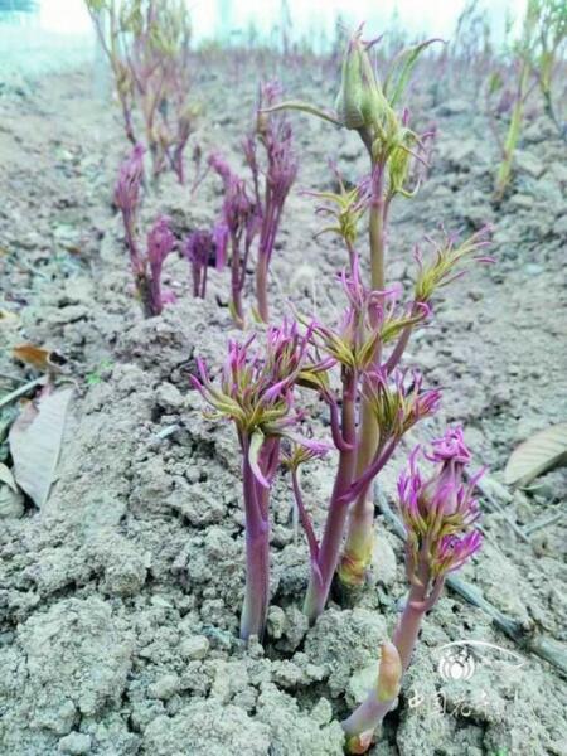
Am I right that the pinkish purple foliage at column 155, row 236 is closer to the camera than the purple plant stem at column 369, row 425, or not? No
Which is nearer in depth, the young peony shoot at column 372, row 197 or the purple peony sprout at column 423, row 565? Tell me briefly. That would be the purple peony sprout.
How far is the surface at column 507, row 347 from where the picture was taken, in cm? Tell me briefly. 76.9cm.
More than 80cm between the camera and the surface at column 146, row 542? No
How far do you reckon the purple plant stem at column 369, row 425 is from the young peony shoot at column 372, row 197, in cm? Tell me briefly. Approximately 9.5cm.
What's the depth of the surface at column 204, row 585 in this frame, in cm? Tell me briefly. Maybe 42.9cm.
